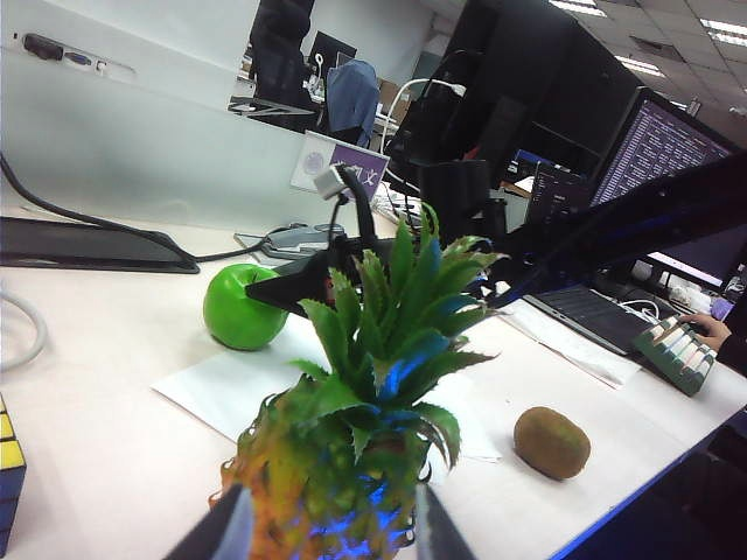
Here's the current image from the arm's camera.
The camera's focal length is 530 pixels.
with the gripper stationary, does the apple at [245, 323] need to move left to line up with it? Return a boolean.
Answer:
False
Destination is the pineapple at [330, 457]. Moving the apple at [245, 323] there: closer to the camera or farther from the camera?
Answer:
Closer
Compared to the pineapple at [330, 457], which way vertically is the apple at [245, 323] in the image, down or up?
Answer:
Up
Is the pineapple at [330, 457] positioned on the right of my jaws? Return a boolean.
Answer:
False
